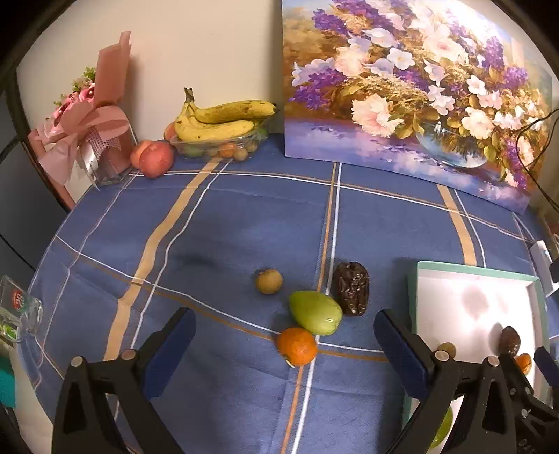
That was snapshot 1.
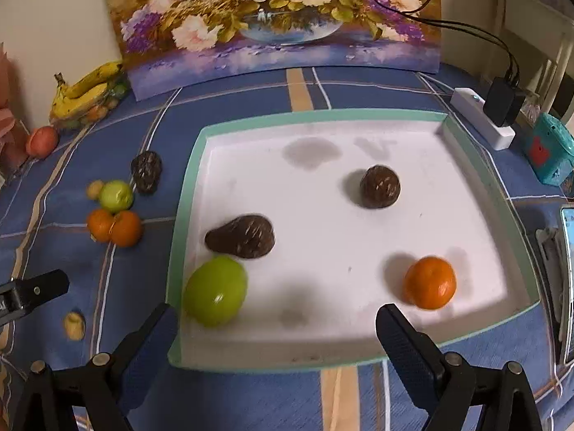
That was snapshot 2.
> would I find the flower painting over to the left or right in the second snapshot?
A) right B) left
B
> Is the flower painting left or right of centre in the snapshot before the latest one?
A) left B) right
B
